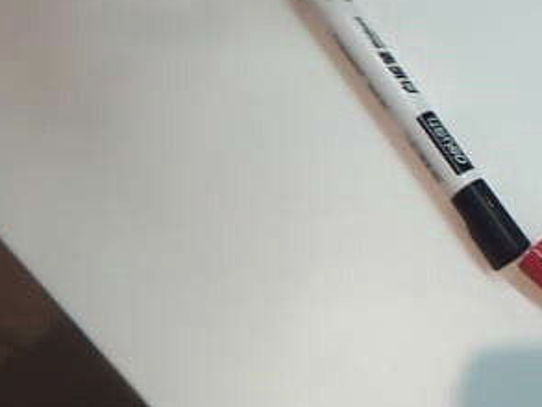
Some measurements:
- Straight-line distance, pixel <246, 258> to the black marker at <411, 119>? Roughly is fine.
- 84 mm
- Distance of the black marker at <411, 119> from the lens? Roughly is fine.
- 325 mm
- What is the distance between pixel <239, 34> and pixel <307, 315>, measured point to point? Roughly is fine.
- 121 mm
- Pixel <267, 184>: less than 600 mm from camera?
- yep
